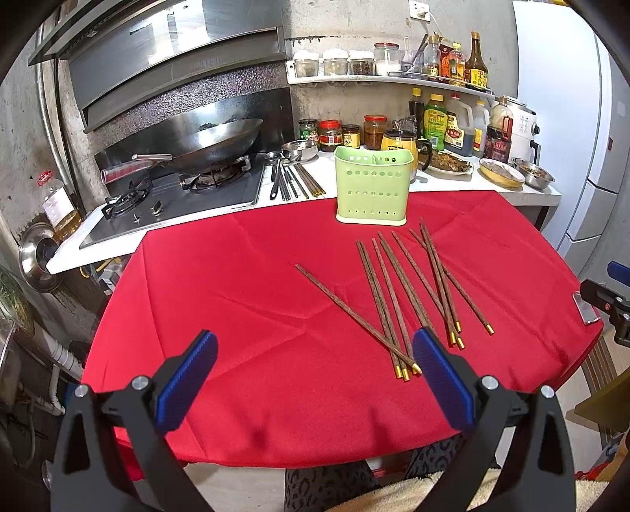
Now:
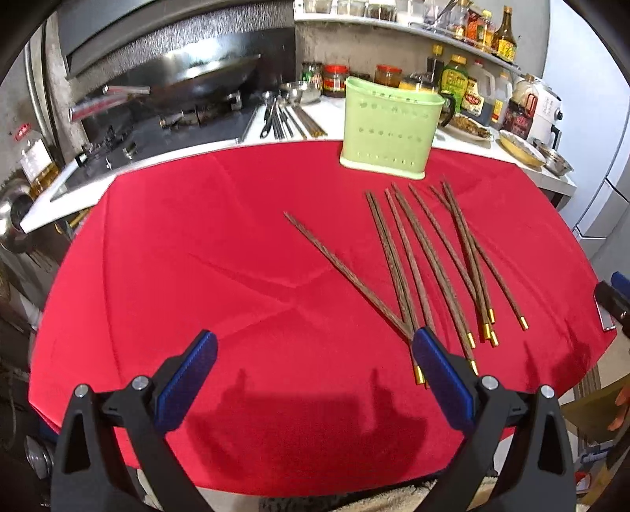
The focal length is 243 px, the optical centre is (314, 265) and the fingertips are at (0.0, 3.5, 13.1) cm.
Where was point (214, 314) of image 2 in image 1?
[244, 340]
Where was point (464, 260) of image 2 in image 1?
[435, 286]
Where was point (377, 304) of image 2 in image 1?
[366, 326]
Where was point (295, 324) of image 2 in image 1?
[307, 345]
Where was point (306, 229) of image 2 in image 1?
[312, 275]
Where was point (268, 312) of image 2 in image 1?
[285, 337]
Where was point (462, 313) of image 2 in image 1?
[432, 327]
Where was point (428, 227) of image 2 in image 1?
[406, 265]
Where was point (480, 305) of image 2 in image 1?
[447, 319]
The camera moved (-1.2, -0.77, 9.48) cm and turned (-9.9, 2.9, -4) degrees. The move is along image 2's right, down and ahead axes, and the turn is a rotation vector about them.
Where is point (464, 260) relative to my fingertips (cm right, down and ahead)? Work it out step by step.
Same point in image 1: (435, 286)
Lens distortion: too large to triangulate
Estimated depth ≈ 25.0 cm
Right of the camera ≈ 17.9 cm
Down from the camera ≈ -0.5 cm
From the fingertips = (right, down, depth) - fingertips = (17.9, -0.5, 25.0) - (0.0, 3.5, 13.1) = (17.9, -4.0, 11.9) cm
If I closed now, would that point be between the fingertips? no
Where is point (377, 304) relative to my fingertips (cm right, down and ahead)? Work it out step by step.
Same point in image 1: (366, 326)
Lens distortion: small
With the camera's turn undone = (366, 326) rotated by (9.9, -2.9, 4) degrees = (349, 285)
Disparity in x = 349 - 377 = -28 px
Pixels from centre = 349 - 314 = 35 px
Depth = (focal length · move right - pixels from centre · move ahead) / disparity = (243 · (-1.2) - 35 · 9.48) / (-28) = (-291.6 - 331.8) / (-28) = -623.4 / (-28) = 22.3 cm
Right of the camera ≈ 6.0 cm
Down from the camera ≈ 3.7 cm
From the fingertips = (right, down, depth) - fingertips = (6.0, 3.7, 22.3) - (0.0, 3.5, 13.1) = (6.0, 0.2, 9.2) cm
If I closed now, would that point be between the fingertips? no
